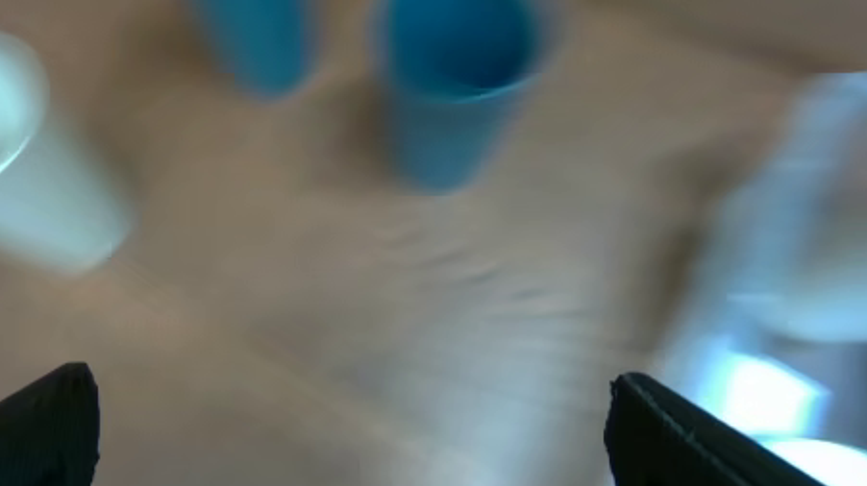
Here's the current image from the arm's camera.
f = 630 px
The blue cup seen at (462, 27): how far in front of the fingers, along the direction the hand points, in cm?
About 31.9 cm
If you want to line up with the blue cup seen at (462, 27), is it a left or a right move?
Right
